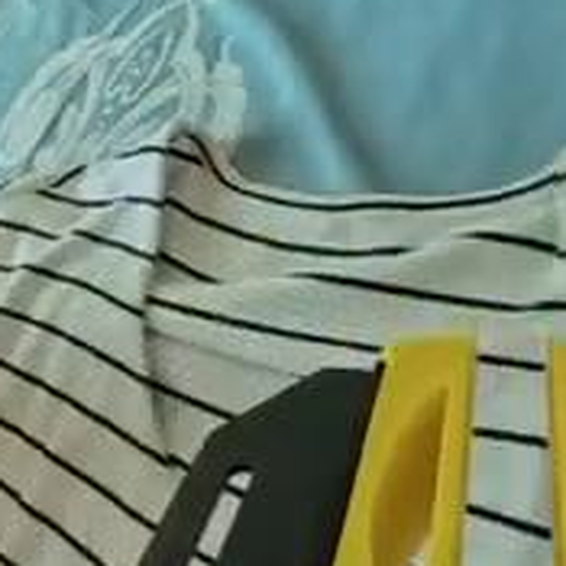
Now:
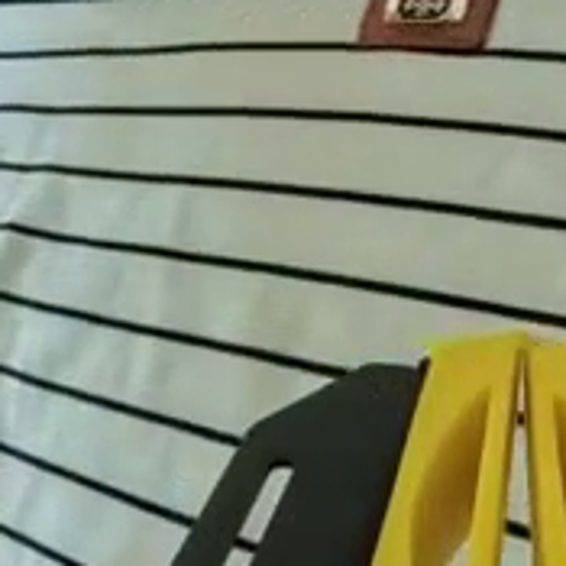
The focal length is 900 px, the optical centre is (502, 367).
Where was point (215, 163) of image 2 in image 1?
out of view
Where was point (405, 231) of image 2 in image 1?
out of view
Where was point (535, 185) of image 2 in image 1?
out of view
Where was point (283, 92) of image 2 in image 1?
out of view
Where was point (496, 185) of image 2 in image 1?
out of view
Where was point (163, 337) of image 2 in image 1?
out of view
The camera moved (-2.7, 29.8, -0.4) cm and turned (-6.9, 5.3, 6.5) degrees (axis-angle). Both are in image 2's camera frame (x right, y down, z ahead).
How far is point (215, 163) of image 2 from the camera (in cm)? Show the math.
In image 1: out of view, so can't triangulate
Estimated depth ≈ 35.1 cm
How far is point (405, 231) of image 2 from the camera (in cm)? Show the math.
In image 1: out of view, so can't triangulate
Estimated depth ≈ 30.7 cm
